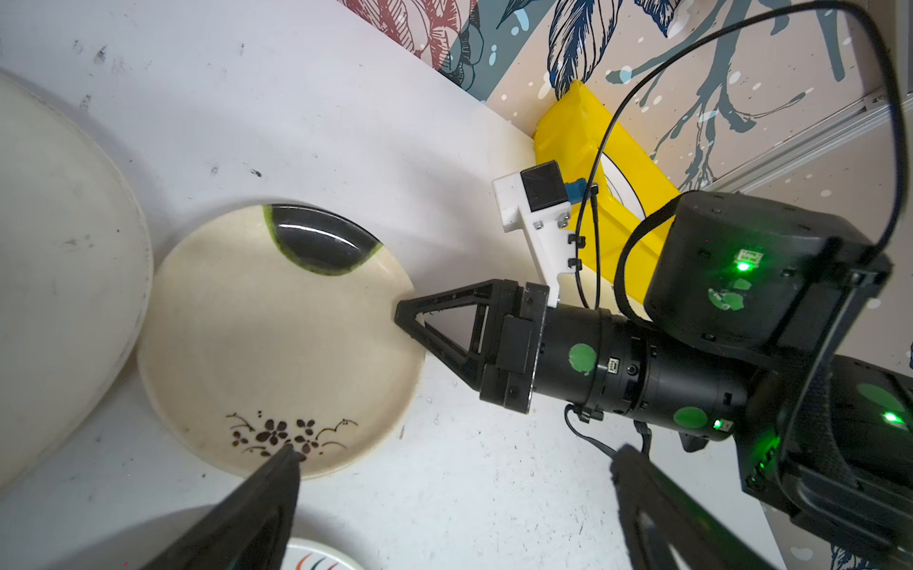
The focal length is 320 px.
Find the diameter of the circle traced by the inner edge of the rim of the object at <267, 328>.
~13.7cm
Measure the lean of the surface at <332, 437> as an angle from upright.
~58 degrees
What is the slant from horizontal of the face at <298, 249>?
~28 degrees
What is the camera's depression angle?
~44 degrees
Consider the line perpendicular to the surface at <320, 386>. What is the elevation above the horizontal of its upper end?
~89 degrees
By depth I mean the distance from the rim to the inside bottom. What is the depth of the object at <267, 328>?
~1.7cm
